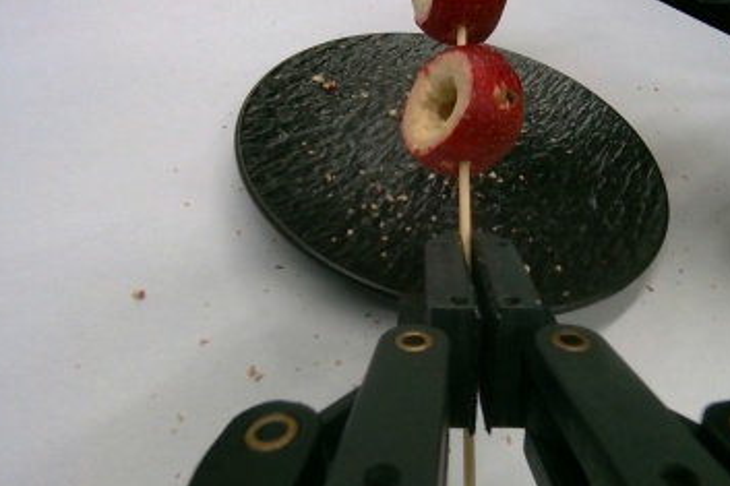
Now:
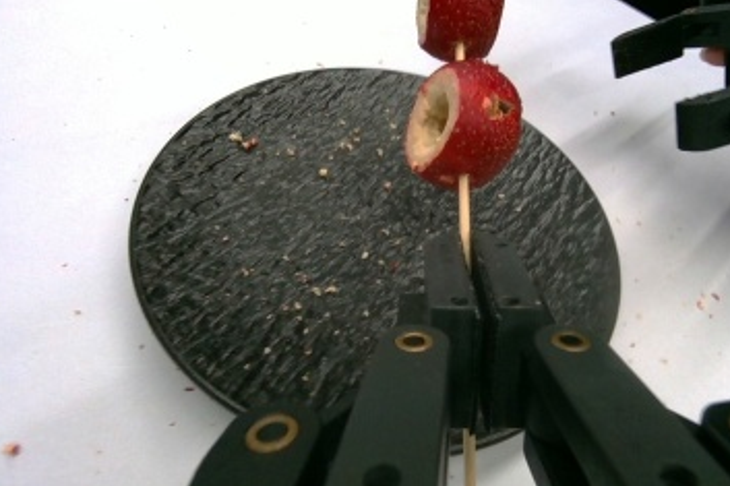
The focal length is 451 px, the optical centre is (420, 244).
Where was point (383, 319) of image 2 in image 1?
[447, 224]
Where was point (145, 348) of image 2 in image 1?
[242, 234]
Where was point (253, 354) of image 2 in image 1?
[338, 232]
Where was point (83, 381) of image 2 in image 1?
[192, 253]
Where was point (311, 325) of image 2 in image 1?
[386, 221]
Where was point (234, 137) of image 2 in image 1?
[317, 79]
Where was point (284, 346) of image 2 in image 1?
[363, 232]
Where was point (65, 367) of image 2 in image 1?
[177, 241]
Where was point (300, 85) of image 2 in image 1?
[373, 44]
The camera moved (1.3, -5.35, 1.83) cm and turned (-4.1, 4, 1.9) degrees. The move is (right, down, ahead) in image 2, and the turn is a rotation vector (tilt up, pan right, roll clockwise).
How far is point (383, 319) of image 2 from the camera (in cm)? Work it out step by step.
Match in image 1: (447, 224)
Lens distortion: small
Without the rotation = (447, 224) rotated by (4.1, -4, -1.9) degrees = (414, 191)
Disparity in y = 191 - 319 = -128 px
Pixels from centre = 191 - 244 = -53 px
Depth = (focal length * move down - pixels from centre * move ahead) / disparity = (451 * (-5.35) - (-53) * 1.83) / (-128) = (-2412.85 - (-96.99)) / (-128) = -2315.86 / (-128) = 18.1 cm
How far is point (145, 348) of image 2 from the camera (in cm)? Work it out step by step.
Match in image 1: (242, 234)
Lens distortion: small
Without the rotation = (242, 234) rotated by (4.1, -4, -1.9) degrees = (203, 207)
Disparity in y = 207 - 348 = -141 px
Pixels from centre = 207 - 244 = -37 px
Depth = (focal length * move down - pixels from centre * move ahead) / disparity = (451 * (-5.35) - (-37) * 1.83) / (-141) = (-2412.85 - (-67.71)) / (-141) = -2345.14 / (-141) = 16.6 cm
